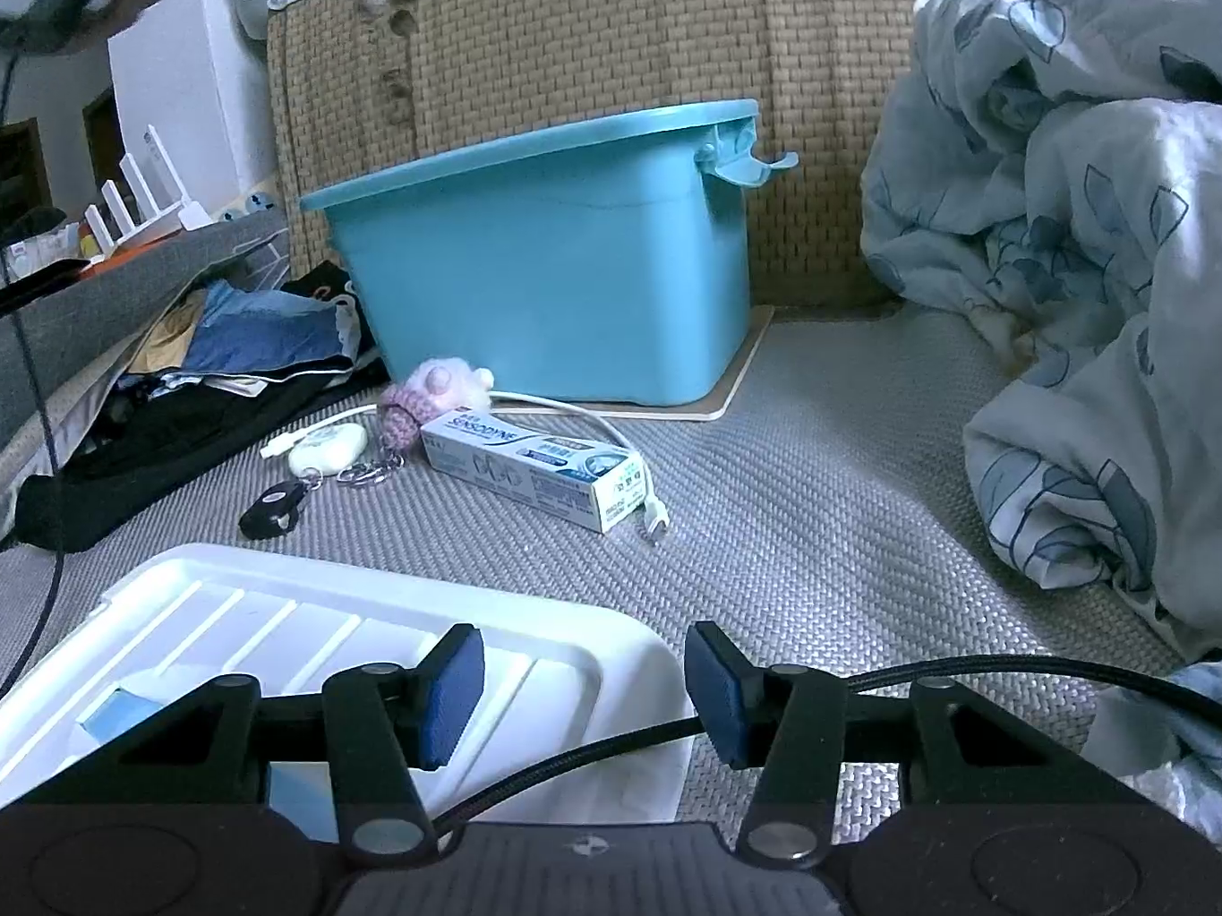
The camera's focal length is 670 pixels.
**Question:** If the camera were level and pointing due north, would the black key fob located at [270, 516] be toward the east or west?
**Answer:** West.

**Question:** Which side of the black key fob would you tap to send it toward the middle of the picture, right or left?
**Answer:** Left.

